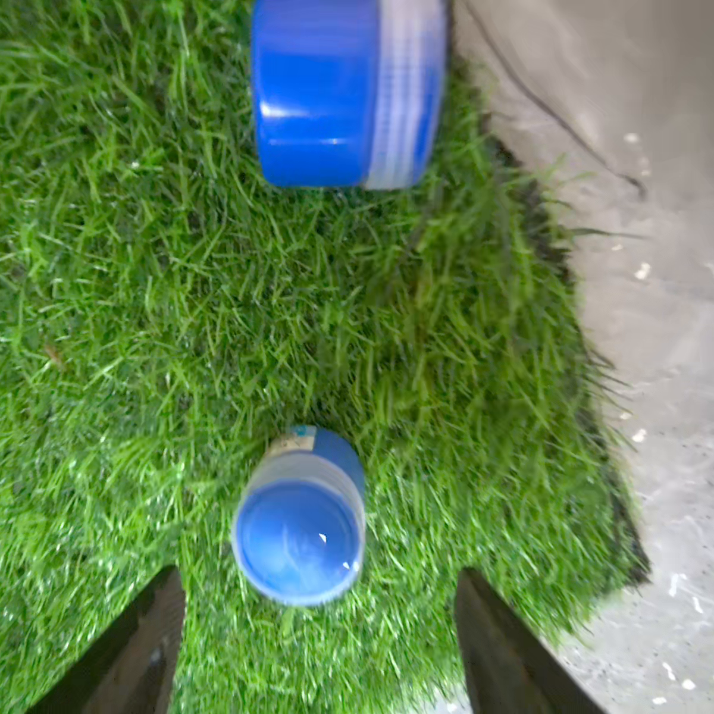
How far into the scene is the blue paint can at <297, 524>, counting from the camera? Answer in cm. It's about 10.2 cm away.
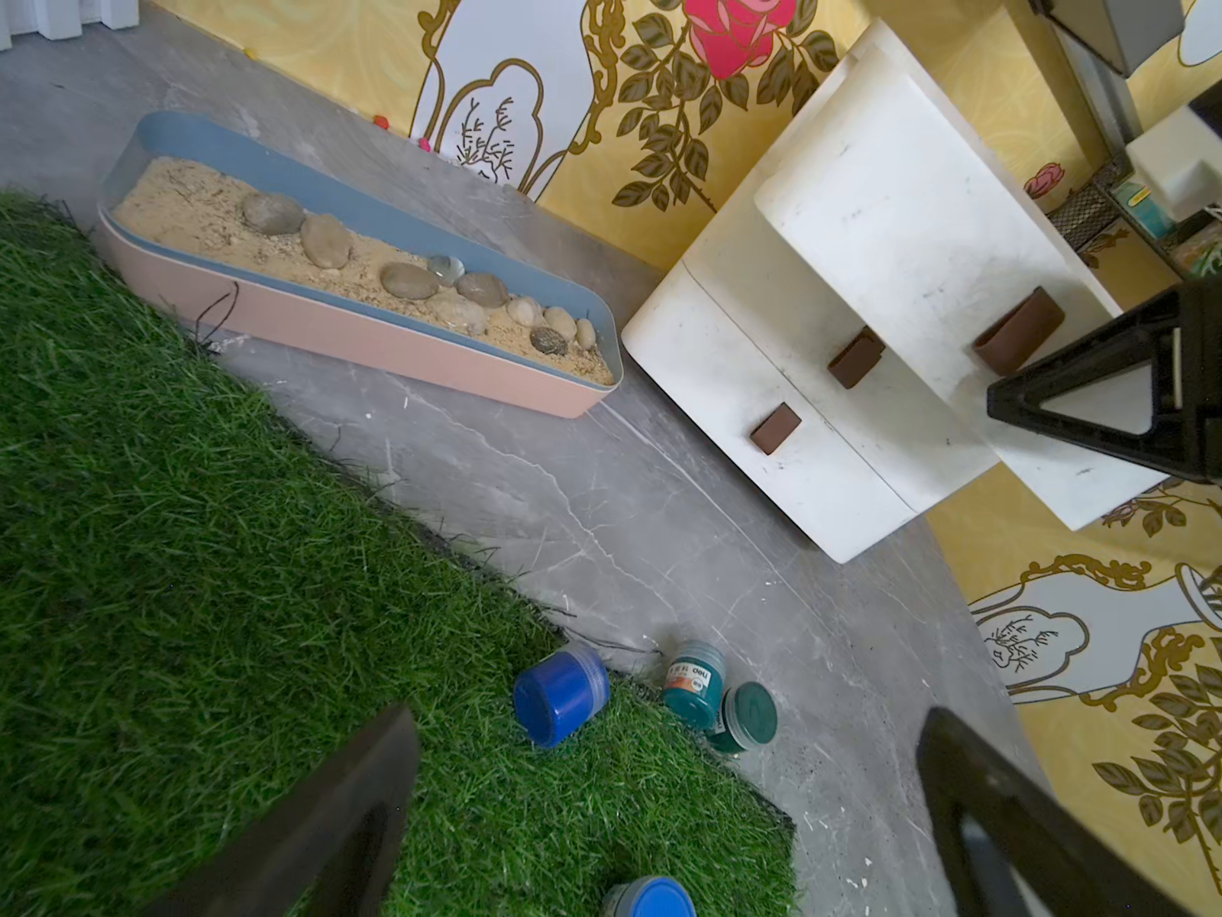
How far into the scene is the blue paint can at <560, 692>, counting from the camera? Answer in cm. It's about 22.8 cm away.
